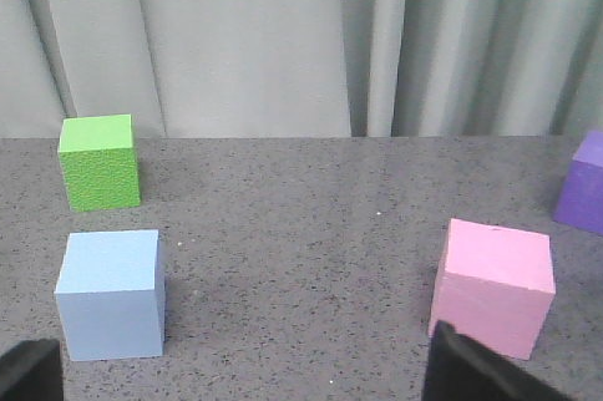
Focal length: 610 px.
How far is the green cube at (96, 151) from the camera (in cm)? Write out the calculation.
Actual span ≈ 8.2 cm
Edge pixels: (93, 117), (103, 209)
Span in the image = sqrt((103 - 93)^2 + (209 - 117)^2) = 93 px
Depth = focal length * actual span / span in the image = 610 * 8.2 / 93 = 53.8 cm
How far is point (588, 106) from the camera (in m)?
0.66
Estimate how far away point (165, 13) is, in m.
0.59
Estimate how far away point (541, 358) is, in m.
0.40
